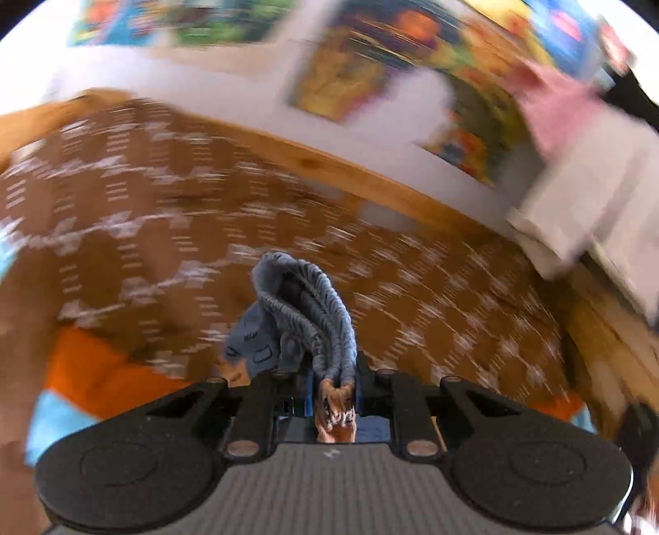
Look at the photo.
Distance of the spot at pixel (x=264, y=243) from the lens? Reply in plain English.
Roughly 39.0 cm from the viewpoint.
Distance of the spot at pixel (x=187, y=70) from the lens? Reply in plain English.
It's 41.1 cm away.
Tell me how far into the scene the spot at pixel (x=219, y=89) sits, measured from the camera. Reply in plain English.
44.8 cm, roughly.
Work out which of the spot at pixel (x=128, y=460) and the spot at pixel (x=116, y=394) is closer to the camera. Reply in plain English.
The spot at pixel (x=128, y=460) is closer to the camera.
